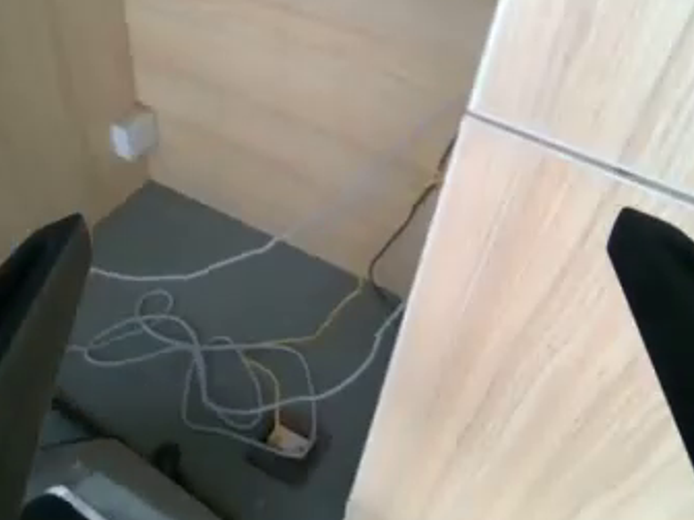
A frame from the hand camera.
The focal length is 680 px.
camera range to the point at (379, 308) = 135.3 centimetres
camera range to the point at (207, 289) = 136.5 centimetres
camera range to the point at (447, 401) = 67.1 centimetres
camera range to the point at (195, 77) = 125.1 centimetres
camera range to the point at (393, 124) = 111.1 centimetres
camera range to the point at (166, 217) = 146.9 centimetres
